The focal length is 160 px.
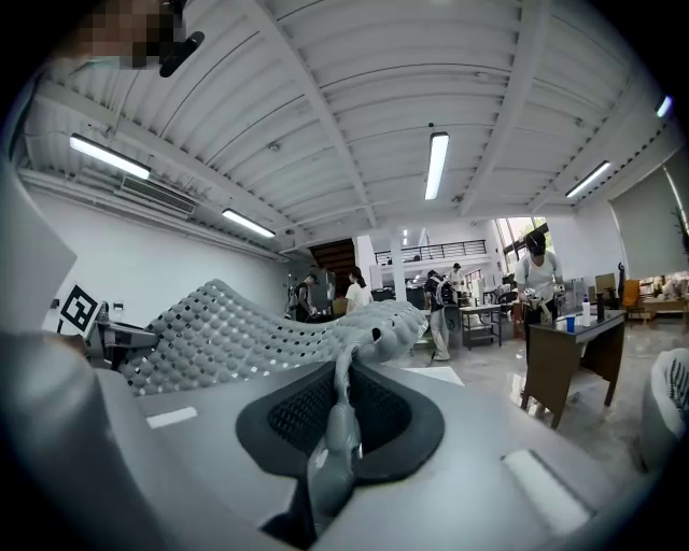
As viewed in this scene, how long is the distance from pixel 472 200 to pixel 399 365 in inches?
118.36

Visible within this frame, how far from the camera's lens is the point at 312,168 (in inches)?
75.05

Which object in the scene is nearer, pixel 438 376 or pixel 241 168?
pixel 438 376

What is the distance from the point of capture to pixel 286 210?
110.83 inches

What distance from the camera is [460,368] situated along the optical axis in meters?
1.879

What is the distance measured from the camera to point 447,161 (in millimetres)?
1749

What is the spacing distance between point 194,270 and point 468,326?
5.127 metres

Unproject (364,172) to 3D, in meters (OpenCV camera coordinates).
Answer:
(0.267, -1.485, 2.050)

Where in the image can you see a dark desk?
[564,362]

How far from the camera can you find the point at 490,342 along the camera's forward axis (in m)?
2.450

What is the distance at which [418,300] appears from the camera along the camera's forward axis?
3147 mm

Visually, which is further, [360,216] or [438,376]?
[360,216]

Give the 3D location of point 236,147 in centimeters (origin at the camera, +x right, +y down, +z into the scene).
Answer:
(-124.3, -149.0, 135.7)

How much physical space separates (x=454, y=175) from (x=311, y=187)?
2.234 meters

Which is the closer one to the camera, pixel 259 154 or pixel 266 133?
pixel 266 133

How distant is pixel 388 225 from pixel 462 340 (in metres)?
2.729

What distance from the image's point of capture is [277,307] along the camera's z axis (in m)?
4.527

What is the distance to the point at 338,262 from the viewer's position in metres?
4.543
